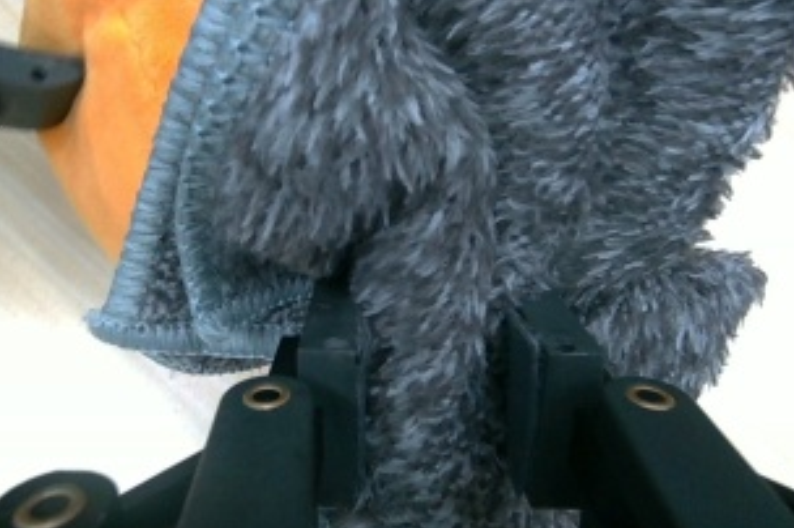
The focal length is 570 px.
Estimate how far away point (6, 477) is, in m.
0.168
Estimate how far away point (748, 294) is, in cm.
9.4
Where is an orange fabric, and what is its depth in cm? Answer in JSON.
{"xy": [111, 3], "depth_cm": 12.4}
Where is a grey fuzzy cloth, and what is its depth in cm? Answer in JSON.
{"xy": [468, 126], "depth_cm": 7.7}
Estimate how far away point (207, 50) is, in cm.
7.1
